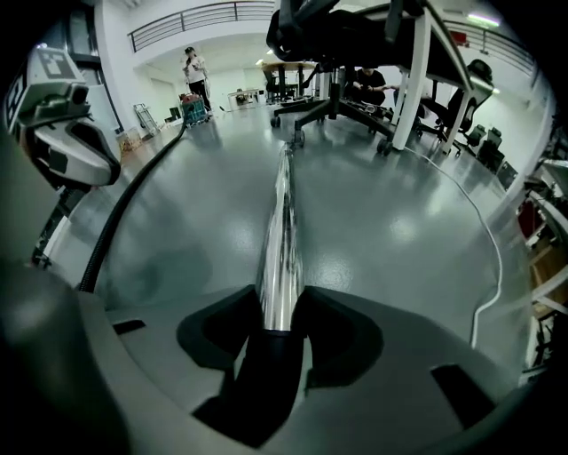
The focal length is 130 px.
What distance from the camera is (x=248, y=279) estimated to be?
197mm

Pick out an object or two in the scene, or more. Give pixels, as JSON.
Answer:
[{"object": "distant person", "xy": [192, 67]}, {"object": "metal tube", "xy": [281, 231]}]

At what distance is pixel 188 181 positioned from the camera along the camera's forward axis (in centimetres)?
40.7

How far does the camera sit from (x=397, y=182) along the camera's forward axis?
338 mm

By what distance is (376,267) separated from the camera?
0.19m

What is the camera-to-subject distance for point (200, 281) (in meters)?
0.20

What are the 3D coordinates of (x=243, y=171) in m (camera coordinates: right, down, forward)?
(-0.116, -0.163, 0.404)

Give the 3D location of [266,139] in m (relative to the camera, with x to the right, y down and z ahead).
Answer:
(-0.065, -0.400, 0.591)

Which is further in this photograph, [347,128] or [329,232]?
[347,128]

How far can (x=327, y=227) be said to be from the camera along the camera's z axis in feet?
0.82

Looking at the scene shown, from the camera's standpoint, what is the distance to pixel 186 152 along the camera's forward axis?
2.111ft

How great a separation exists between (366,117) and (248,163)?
0.54 metres

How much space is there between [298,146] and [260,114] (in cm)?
120.1

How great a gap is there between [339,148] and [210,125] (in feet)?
4.61

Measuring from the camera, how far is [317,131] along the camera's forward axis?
64.4 cm

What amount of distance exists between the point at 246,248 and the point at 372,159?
54.3 centimetres

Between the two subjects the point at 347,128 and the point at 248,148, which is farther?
the point at 347,128

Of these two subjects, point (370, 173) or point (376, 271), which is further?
point (370, 173)
